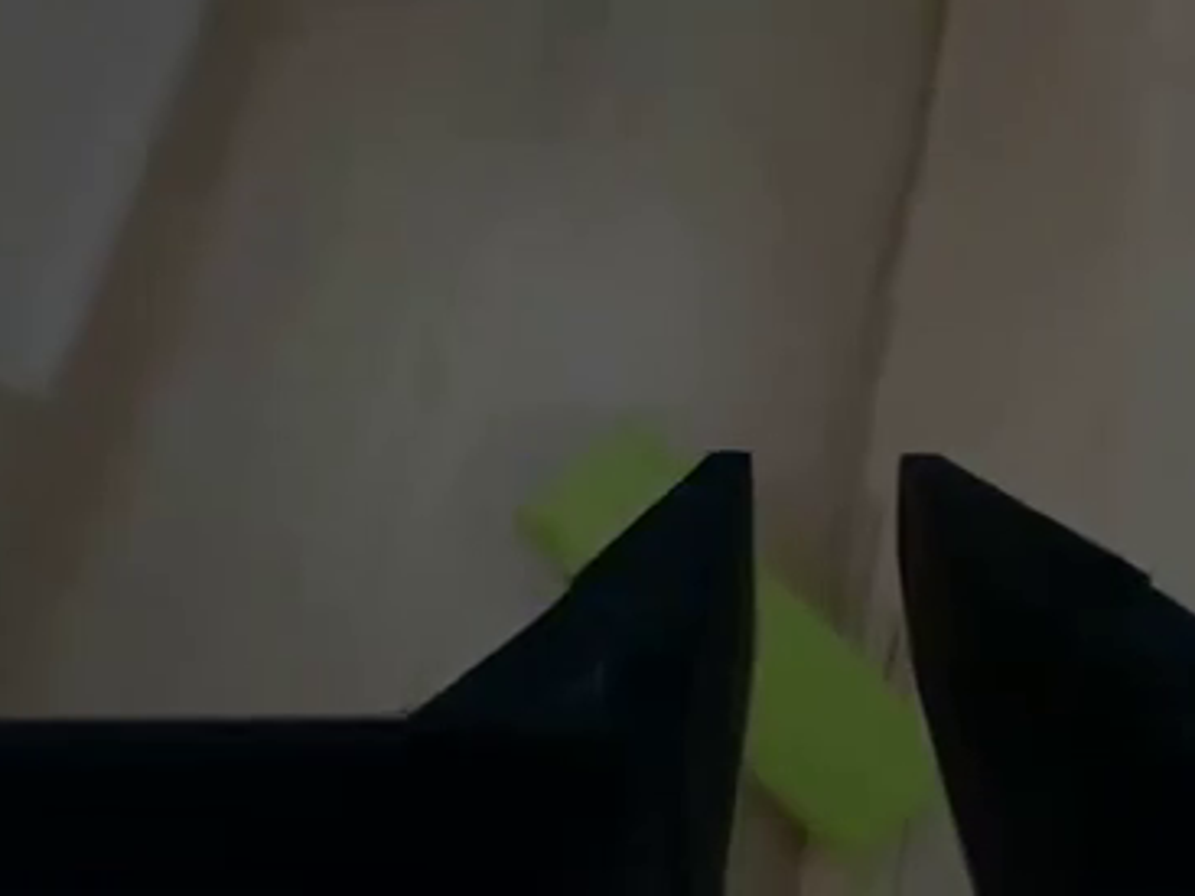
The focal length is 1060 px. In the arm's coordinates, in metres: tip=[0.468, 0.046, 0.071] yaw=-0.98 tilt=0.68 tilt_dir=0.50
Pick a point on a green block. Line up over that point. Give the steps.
Green block: at (838, 734)
Spot straight below the gripper: (758, 564)
Gap right in the image: about 0.011 m
Gap up in the image: about -0.027 m
Image right, in the arm's axes = (cos(yaw), sin(yaw)) = (cos(-0.98), sin(-0.98)) = (0.557, -0.830)
Image up, in the arm's axes = (-sin(yaw), cos(yaw)) = (0.830, 0.557)
Move = gap right * image right + gap up * image up = 0.011 * (0.557, -0.830) + (-0.027) * (0.830, 0.557) = (-0.016, -0.024) m
New position = tip + move = (0.468, 0.046) + (-0.016, -0.024) = (0.452, 0.022) m
Length of the move = sqrt((-0.016)^2 + (-0.024)^2) = 0.029 m
Already lined up (within 0.02 m)? 0.029 >= 0.02, so no
